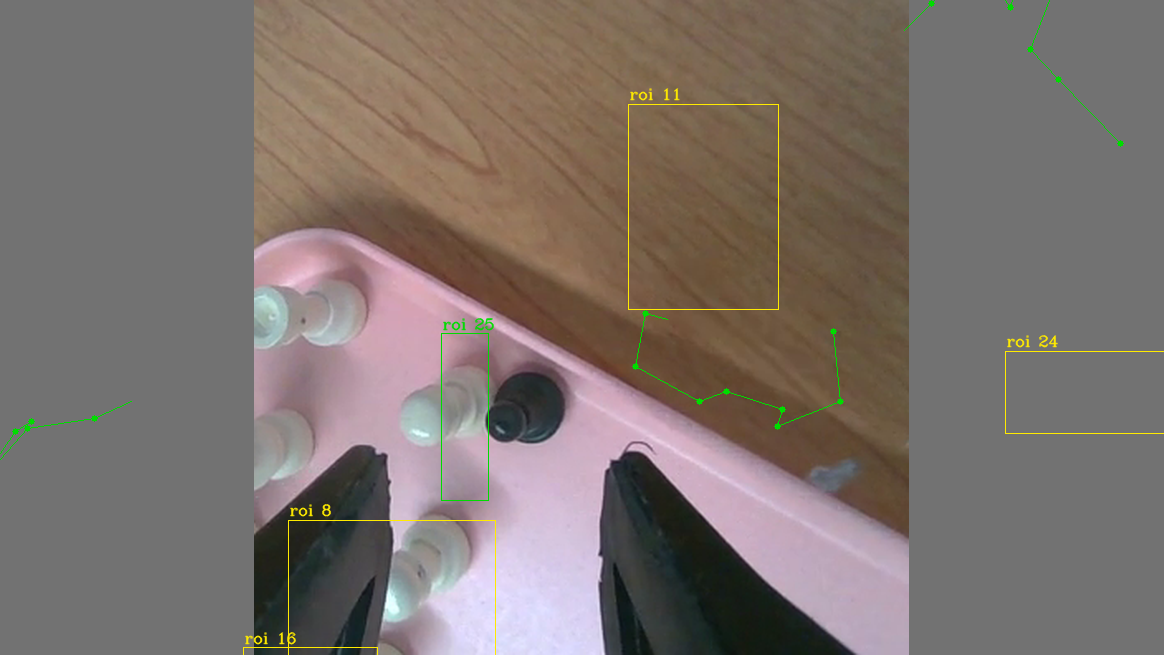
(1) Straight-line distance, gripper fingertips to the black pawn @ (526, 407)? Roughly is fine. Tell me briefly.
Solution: Roughly 0.04 meters.
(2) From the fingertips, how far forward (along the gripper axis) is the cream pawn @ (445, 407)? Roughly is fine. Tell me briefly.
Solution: Looks like 0.03 meters.
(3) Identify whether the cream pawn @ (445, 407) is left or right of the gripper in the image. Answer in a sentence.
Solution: For the cream pawn @ (445, 407), it's left.
